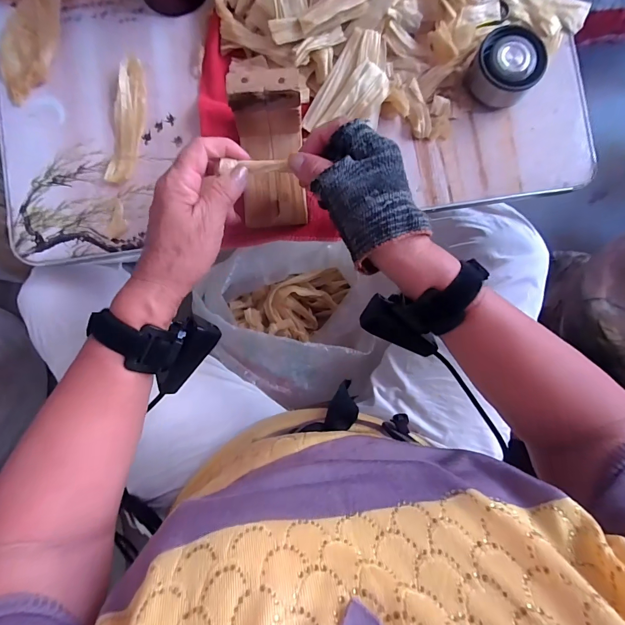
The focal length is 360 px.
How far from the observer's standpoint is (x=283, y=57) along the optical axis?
350 mm

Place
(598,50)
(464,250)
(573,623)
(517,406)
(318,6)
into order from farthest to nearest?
(598,50) → (464,250) → (318,6) → (517,406) → (573,623)

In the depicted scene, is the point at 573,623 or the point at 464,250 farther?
the point at 464,250

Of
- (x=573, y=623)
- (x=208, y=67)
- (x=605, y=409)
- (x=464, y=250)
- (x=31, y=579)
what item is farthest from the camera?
(x=464, y=250)

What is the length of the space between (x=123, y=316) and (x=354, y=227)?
17.9 cm

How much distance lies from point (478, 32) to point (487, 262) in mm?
241

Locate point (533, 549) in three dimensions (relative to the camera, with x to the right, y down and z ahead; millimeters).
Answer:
(112, 119, 181)

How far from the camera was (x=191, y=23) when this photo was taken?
1.218 feet

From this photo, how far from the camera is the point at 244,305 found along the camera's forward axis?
0.691 metres

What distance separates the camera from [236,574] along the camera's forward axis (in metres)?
0.177

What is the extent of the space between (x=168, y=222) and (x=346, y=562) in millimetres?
240

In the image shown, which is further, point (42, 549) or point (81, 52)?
point (81, 52)

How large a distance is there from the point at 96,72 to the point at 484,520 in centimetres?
51.1

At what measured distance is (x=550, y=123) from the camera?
1.229 feet

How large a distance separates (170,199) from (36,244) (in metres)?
0.204

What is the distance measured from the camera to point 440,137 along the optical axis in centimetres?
36.9

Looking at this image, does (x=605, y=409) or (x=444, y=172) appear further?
(x=444, y=172)

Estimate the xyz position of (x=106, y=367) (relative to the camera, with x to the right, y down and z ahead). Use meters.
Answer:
(-0.146, 0.039, 0.255)

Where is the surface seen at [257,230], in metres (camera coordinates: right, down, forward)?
(-0.054, -0.080, 0.350)

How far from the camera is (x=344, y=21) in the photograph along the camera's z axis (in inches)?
13.47

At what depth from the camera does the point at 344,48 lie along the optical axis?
347 mm

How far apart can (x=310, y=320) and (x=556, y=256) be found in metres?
0.604

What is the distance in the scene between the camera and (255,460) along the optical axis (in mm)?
284
